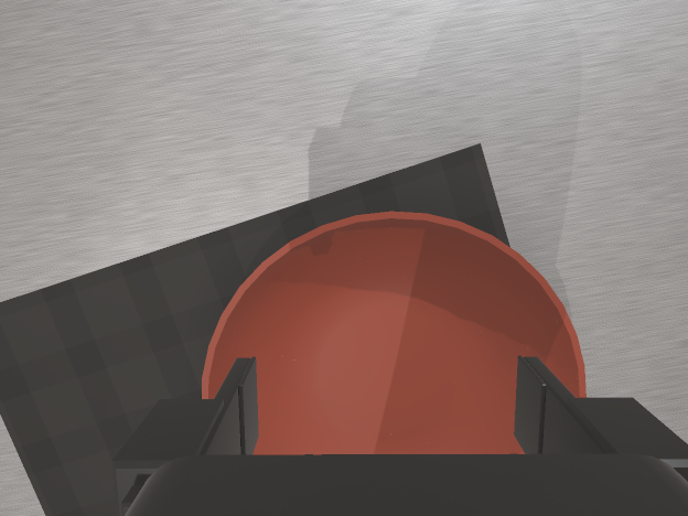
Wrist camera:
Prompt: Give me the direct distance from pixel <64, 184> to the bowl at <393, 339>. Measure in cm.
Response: 18 centimeters

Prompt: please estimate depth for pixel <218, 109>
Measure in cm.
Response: 27 centimeters

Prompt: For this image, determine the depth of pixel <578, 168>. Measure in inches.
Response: 11 inches

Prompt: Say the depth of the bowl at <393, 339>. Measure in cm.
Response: 28 centimeters

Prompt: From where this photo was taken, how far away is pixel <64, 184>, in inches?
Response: 11 inches

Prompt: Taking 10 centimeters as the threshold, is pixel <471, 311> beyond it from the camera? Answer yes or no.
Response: yes

